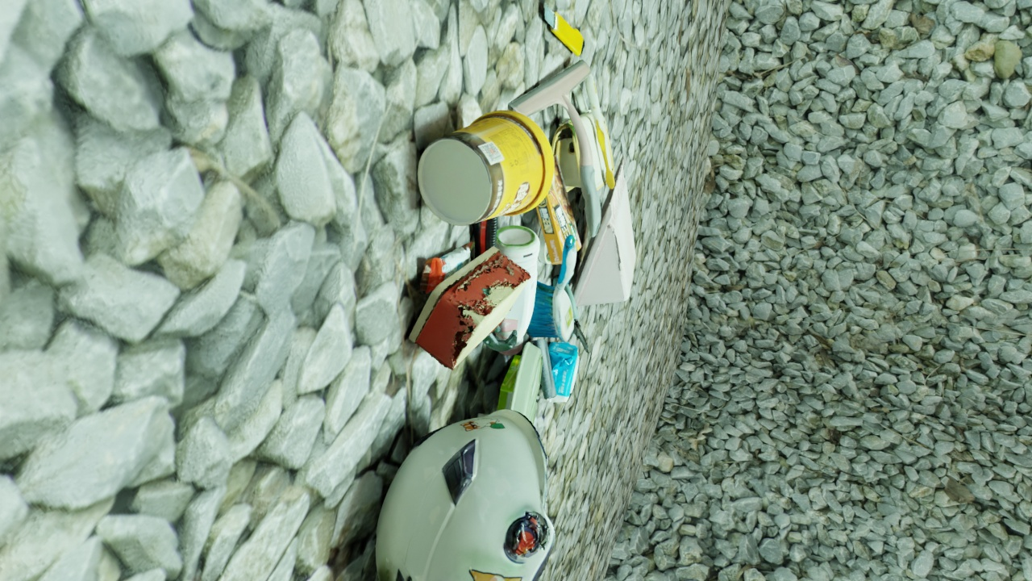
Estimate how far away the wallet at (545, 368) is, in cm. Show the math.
Endpoints: (540, 338), (551, 398)
Physical size ≈ 10.2 cm
Apparent size = √((551 − 540)² + (398 − 338)²) = 61 px
Focal length ≈ 740 px
Distance from the camera = focal length × physical size ÷ apparent size = 740 × 10.2 ÷ 61 = 123.7 cm
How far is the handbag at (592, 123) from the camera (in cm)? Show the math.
Endpoints: (578, 85), (603, 191)
Physical size ≈ 17.6 cm
Apparent size = √((603 − 578)² + (191 − 85)²) = 109 px
Distance from the camera = focal length × physical size ÷ apparent size = 740 × 17.6 ÷ 109 = 119.5 cm
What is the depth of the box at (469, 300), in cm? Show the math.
Endpoints: (507, 256), (429, 354)
Physical size ≈ 14.8 cm
Apparent size = √((507 − 429)² + (354 − 256)²) = 125 px
Distance from the camera = focal length × physical size ÷ apparent size = 740 × 14.8 ÷ 125 = 87.6 cm
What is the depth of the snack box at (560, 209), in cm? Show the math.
Endpoints: (558, 165), (552, 264)
Physical size ≈ 15.0 cm
Apparent size = √((558 − 552)² + (264 − 165)²) = 99 px
Distance from the camera = focal length × physical size ÷ apparent size = 740 × 15.0 ÷ 99 = 112.1 cm
